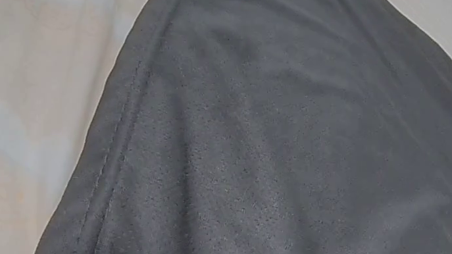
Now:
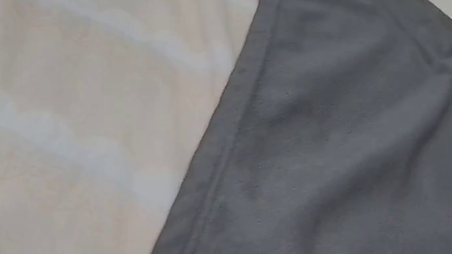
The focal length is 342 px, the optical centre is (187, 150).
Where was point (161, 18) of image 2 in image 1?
out of view
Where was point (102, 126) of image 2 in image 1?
out of view
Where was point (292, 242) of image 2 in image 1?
[144, 205]
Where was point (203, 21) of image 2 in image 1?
out of view
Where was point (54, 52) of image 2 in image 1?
out of view
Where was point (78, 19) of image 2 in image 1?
out of view
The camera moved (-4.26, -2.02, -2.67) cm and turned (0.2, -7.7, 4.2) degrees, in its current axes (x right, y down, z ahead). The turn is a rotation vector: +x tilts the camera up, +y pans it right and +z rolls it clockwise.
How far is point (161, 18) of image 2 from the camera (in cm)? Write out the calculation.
In image 1: out of view, so can't triangulate
Depth ~ 18.7 cm
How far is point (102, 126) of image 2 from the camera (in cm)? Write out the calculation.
In image 1: out of view, so can't triangulate
Depth ~ 14.5 cm
